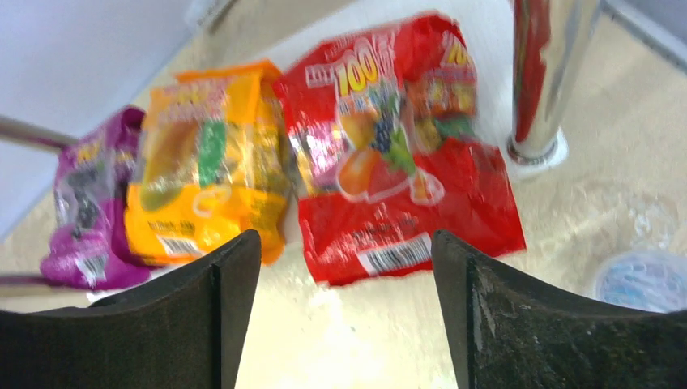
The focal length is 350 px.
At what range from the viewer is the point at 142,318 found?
0.064 m

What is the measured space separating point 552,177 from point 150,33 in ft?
1.788

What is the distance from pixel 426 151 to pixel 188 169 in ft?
0.608

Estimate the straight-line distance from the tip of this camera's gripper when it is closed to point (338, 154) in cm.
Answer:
9.1

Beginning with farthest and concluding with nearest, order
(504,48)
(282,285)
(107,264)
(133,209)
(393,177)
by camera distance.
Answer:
(282,285) → (107,264) → (133,209) → (504,48) → (393,177)

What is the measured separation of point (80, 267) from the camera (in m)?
0.332

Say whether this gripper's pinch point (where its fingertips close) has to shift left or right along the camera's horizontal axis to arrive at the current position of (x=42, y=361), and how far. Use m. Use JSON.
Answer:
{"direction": "left", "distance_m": 0.040}

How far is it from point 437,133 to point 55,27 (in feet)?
1.695

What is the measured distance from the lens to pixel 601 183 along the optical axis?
10.66 inches

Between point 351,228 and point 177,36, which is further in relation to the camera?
point 177,36

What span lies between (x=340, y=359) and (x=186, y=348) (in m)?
0.278

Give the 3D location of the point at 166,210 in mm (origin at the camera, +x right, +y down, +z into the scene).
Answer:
(-145, 8, 275)

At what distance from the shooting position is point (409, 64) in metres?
0.210

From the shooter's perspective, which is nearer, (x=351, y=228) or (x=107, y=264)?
(x=351, y=228)

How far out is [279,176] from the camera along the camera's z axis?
0.901ft

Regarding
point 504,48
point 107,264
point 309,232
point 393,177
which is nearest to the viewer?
point 393,177

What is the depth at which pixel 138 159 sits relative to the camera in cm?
29.9

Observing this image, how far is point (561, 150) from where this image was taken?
0.744 ft

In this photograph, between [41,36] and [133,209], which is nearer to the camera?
[133,209]

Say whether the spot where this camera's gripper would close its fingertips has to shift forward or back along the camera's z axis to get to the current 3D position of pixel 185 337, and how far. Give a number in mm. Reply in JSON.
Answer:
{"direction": "back", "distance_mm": 69}

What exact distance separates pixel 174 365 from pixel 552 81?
158mm

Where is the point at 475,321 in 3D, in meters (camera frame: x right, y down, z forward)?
(0.035, 0.034, 0.099)

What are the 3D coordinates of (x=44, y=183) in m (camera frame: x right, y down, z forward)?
(-0.530, -0.029, 0.602)

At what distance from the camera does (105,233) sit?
1.035 ft

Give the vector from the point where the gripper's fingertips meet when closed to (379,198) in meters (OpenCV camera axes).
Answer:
(0.019, -0.016, 0.062)

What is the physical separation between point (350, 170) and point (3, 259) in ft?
2.404

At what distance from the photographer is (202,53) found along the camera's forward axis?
48.9cm
